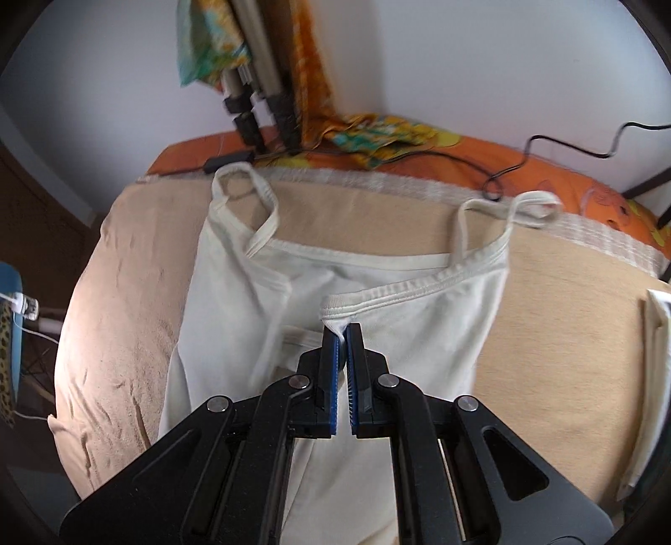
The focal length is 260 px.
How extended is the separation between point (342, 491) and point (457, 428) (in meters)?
0.09

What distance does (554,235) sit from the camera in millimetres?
155

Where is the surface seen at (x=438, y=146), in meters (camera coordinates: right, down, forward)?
(0.104, -0.131, 0.226)

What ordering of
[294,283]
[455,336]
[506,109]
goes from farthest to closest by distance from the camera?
1. [506,109]
2. [294,283]
3. [455,336]

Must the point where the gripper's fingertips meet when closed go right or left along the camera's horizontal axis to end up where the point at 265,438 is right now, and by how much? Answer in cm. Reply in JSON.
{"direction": "left", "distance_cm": 1.9}

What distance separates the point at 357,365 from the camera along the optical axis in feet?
0.29

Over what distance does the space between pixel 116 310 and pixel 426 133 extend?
1.105 ft

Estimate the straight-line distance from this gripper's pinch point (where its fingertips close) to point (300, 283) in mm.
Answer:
52

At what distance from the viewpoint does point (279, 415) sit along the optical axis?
0.06 metres

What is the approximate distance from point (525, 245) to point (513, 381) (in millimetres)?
101

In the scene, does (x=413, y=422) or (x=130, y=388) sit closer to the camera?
(x=413, y=422)

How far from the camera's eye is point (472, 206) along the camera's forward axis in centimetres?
17.6

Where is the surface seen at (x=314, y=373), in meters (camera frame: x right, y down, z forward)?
(-0.008, 0.034, 0.086)

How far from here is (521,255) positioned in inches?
6.10

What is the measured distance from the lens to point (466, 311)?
0.432 feet

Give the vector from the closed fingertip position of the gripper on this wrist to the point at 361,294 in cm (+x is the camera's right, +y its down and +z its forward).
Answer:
(1.3, -2.6, 1.6)

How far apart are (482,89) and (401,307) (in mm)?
263

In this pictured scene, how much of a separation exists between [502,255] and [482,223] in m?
0.03

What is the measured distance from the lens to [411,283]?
0.468 feet

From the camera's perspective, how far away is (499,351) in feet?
0.40

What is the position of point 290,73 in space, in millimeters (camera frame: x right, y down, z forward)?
(-45, -203, 203)

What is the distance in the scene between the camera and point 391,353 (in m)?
0.13

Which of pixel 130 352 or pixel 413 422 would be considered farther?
pixel 130 352

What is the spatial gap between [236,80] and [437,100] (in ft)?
0.71

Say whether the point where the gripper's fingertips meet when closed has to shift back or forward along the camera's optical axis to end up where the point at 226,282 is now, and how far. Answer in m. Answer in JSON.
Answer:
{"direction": "forward", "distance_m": 0.045}

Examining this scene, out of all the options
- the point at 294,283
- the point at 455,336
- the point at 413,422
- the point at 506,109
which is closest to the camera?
the point at 413,422

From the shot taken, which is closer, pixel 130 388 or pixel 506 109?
pixel 130 388
